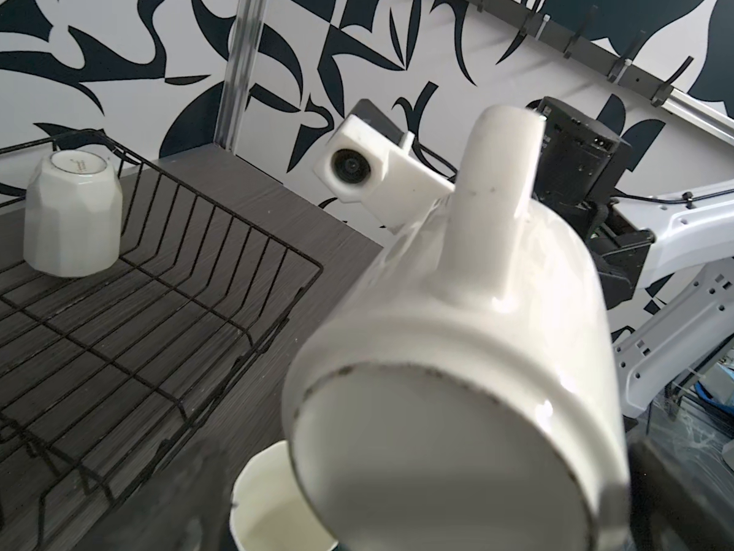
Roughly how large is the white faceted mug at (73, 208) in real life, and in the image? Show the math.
Real span ≈ 13.0 cm
Endpoints: (70, 277), (76, 150)
Apparent span = √((76 - 70)² + (277 - 150)²) = 127 px
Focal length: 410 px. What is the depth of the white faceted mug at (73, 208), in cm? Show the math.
Depth = focal length × real span / apparent span = 410 × 13.0 / 127 = 42.0 cm
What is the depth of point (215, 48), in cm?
75.6
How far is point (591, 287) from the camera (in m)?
0.108
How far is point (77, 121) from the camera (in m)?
0.581
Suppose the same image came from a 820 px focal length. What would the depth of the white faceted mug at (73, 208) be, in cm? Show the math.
Depth = focal length × real span / apparent span = 820 × 13.0 / 127 = 83.9 cm
